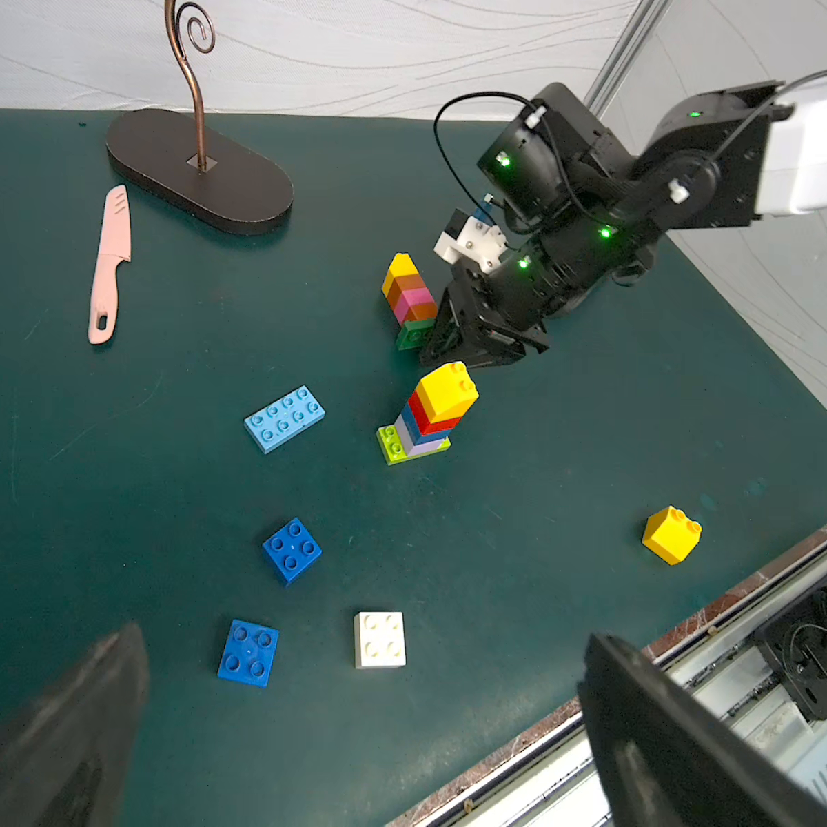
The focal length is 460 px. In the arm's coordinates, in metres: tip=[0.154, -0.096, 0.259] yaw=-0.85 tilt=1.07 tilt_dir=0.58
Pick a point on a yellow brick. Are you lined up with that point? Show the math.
Yellow brick: pixel (672, 532)
Where the gripper would land if lowered vertically: (271, 706)
Offset right in the image ≈ 0.339 m
Offset up in the image ≈ 0.124 m
Image right, in the arm's axes = (cos(yaw), sin(yaw)) = (cos(-0.85), sin(-0.85)) = (0.660, -0.751)
Image up, in the arm's axes = (-sin(yaw), cos(yaw)) = (0.751, 0.660)
Move = offset right * image right + offset up * image up = 0.339 * (0.660, -0.751) + 0.124 * (0.751, 0.660) = (0.317, -0.173) m
Target = tip + move = (0.154, -0.096) + (0.317, -0.173) = (0.471, -0.269) m
Distance to move = sqrt(0.317^2 + (-0.173)^2) = 0.361 m
Lined up (within 0.02 m)? 0.361 >= 0.02, so no
